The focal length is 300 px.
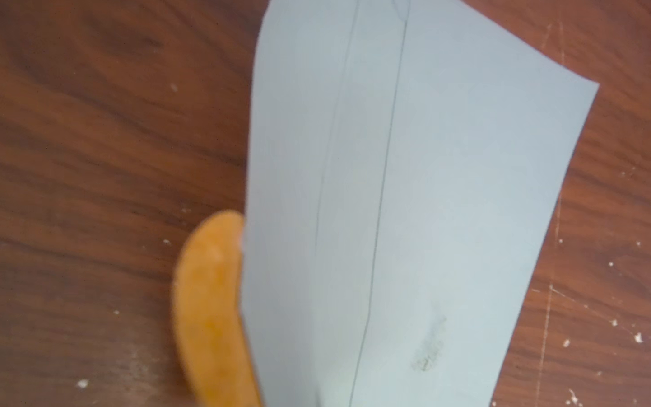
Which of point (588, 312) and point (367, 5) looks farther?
point (588, 312)

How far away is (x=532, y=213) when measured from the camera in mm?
141

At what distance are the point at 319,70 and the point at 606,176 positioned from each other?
0.147 metres

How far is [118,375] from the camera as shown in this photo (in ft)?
0.275

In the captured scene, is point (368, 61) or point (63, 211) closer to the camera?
point (63, 211)

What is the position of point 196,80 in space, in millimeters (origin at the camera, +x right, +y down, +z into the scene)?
(-38, -33, 93)

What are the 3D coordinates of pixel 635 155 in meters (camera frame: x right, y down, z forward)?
(0.151, -0.021, 0.161)

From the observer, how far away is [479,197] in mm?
130

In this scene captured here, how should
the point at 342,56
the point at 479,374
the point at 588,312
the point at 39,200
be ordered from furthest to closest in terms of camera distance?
the point at 588,312
the point at 479,374
the point at 342,56
the point at 39,200

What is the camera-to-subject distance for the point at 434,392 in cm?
12.7

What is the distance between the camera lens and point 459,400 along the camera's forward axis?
0.132 meters

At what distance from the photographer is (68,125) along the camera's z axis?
82 millimetres

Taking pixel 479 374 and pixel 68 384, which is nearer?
pixel 68 384

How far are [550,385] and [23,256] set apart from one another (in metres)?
0.224

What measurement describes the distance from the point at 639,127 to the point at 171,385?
0.229 metres

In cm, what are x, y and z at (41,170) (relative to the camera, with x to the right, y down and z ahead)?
(-7.6, -0.8, 7.9)

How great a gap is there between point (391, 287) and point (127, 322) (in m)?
0.091

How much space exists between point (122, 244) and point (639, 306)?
252mm

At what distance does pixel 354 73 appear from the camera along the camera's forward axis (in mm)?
110

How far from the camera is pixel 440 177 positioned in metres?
0.123

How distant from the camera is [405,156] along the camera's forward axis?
0.117 meters

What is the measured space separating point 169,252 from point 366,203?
0.068 m

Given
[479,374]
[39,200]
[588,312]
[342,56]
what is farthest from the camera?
[588,312]
